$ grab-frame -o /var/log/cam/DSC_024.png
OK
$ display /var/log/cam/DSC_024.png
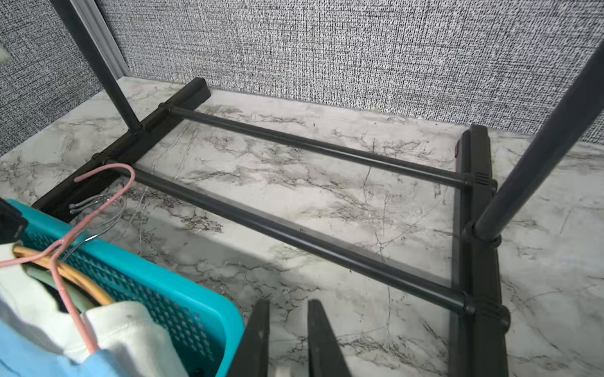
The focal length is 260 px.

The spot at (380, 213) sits 14.8 in from the camera.
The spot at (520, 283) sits 11.9 in from the camera.
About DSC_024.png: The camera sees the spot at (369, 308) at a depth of 11.8 in.
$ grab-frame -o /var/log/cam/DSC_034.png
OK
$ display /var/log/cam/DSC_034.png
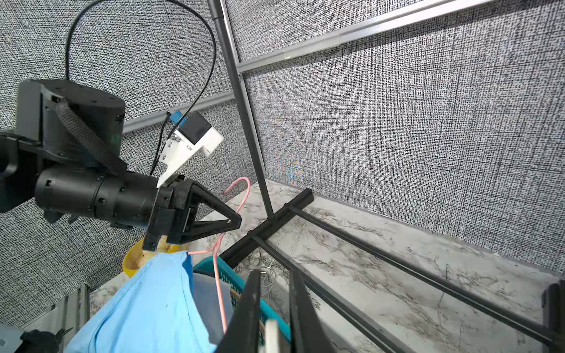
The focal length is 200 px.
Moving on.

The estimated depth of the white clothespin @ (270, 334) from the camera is 2.4 in.
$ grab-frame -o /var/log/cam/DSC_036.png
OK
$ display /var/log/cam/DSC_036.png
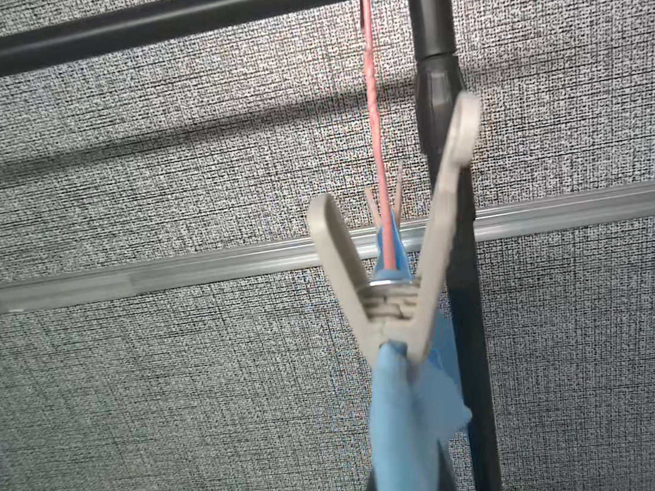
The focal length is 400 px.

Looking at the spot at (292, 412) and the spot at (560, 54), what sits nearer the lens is the spot at (560, 54).
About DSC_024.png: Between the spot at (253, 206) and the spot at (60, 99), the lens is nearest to the spot at (253, 206).
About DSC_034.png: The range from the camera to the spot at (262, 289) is 18.7 in.
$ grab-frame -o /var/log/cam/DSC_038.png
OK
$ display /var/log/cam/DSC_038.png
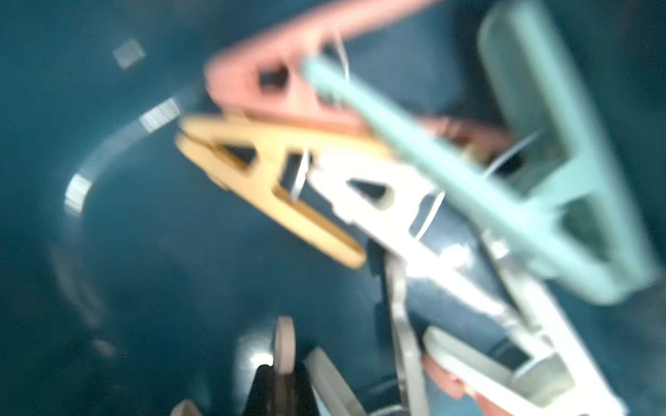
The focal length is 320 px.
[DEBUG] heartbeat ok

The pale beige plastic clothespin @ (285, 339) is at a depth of 3.6 in.
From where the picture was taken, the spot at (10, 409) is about 2.8 in away.
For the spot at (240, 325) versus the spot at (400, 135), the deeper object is the spot at (240, 325).
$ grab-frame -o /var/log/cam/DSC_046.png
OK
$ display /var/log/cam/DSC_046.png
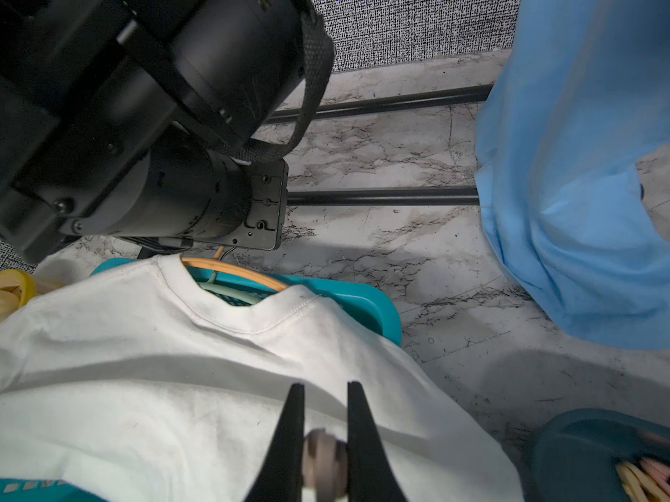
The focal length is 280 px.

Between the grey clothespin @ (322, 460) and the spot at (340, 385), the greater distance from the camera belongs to the spot at (340, 385).
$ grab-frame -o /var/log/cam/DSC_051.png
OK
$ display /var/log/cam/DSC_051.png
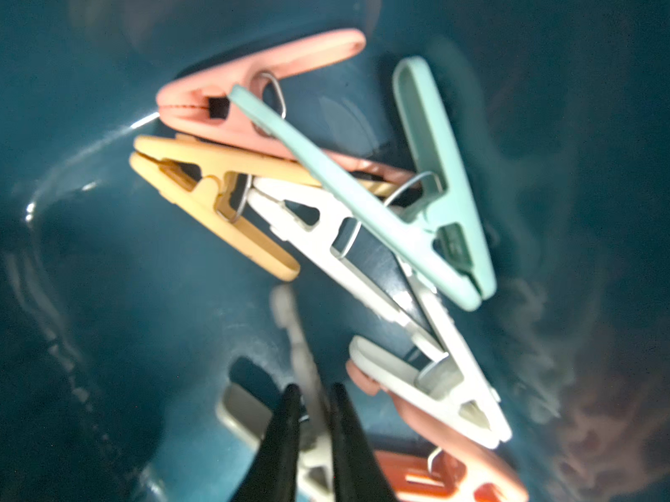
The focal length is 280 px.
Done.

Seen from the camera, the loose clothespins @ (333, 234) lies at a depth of 3.2 in.
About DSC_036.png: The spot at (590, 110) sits 14.7 in from the camera.
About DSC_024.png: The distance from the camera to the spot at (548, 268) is 12.2 in.
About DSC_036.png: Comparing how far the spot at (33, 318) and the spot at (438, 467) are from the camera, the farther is the spot at (33, 318).
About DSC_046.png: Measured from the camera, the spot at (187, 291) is 10.1 in away.
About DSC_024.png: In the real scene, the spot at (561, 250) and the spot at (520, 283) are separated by 2.9 in, point to point.
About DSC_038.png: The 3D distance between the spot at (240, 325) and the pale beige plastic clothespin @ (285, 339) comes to 0.8 in.
